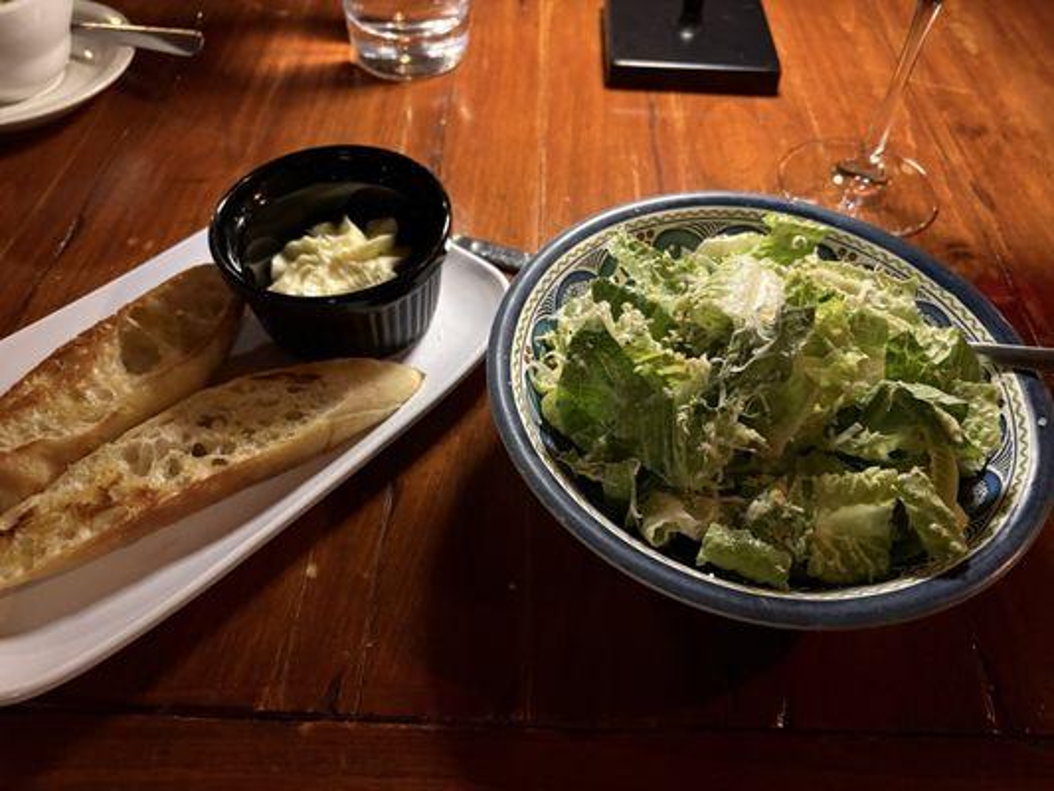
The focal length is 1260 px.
Tell me how far into the scene the metal spoon at (145, 36) sits, measured from the camera. Answer in mm.

about 583 millimetres

Compute the depth of the romaine lettuce leaf at (853, 527) in camera coordinates. Answer in mm.

about 359 millimetres

Which is further off, the wine glass base at (859, 192) or the whipped butter at (337, 260)?

the wine glass base

Are the camera and the black ramekin at (329, 200) separated by more than 300 millimetres? Reply YES or NO.

YES

Between pixel (119, 206) and pixel (768, 566), which is further from where the shot was taken?

pixel (119, 206)

Compute the norm of the vector from the whipped butter at (337, 260) to the black ramekin at (329, 200). Answer in mm.

about 37 millimetres

